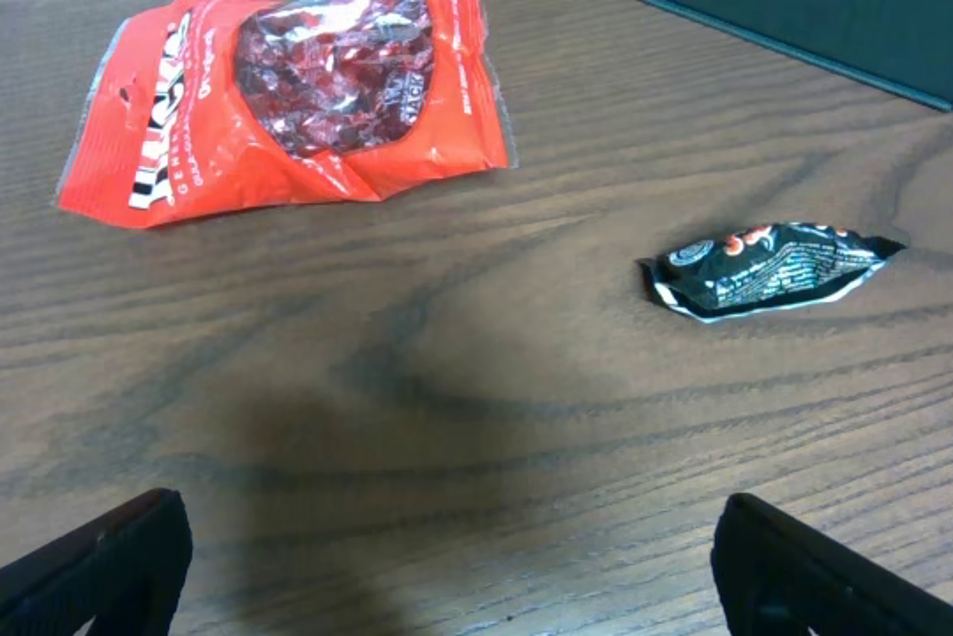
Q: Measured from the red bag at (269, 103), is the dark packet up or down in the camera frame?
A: Down
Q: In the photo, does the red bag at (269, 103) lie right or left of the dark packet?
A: Left
